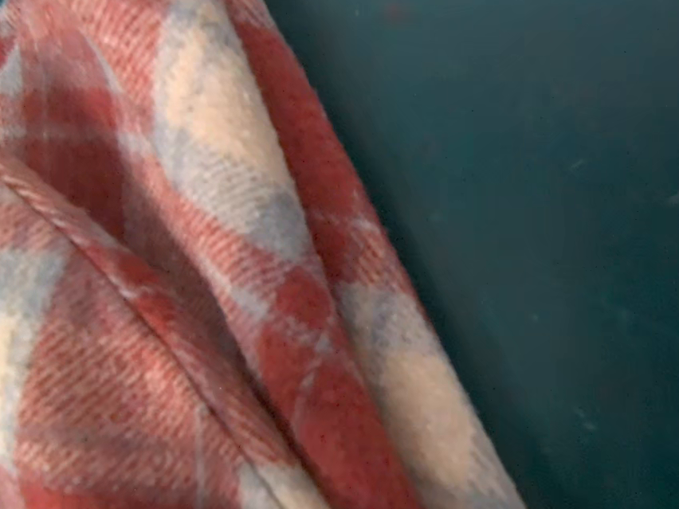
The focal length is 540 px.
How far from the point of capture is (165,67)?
0.355 feet

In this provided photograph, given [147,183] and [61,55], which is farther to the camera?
[61,55]

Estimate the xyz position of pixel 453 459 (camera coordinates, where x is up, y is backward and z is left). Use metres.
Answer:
(-0.035, -0.095, -0.021)

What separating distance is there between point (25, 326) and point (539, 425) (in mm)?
100

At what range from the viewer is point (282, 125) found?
0.113 m

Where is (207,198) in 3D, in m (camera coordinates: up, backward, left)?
(0.010, -0.102, 0.025)

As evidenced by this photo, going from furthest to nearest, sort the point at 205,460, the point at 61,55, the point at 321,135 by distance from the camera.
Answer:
1. the point at 61,55
2. the point at 321,135
3. the point at 205,460

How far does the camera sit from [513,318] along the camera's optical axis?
0.107 m

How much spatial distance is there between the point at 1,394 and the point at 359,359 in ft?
0.219

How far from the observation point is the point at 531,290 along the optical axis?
0.346 ft

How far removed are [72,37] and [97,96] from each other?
0.62 inches

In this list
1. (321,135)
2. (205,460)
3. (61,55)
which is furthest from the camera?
(61,55)

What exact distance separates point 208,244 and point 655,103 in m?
0.084

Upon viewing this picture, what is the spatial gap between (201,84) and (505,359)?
0.078 meters

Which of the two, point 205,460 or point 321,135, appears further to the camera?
point 321,135

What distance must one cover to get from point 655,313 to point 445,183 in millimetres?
45

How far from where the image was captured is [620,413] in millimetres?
97

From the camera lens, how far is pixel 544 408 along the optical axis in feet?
0.337

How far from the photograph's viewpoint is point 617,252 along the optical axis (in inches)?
3.89

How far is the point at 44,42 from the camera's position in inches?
5.53

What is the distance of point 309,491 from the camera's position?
0.085 meters

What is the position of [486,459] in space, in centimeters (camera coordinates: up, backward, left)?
(-3.5, -9.6, -2.7)

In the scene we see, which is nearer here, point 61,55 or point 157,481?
point 157,481
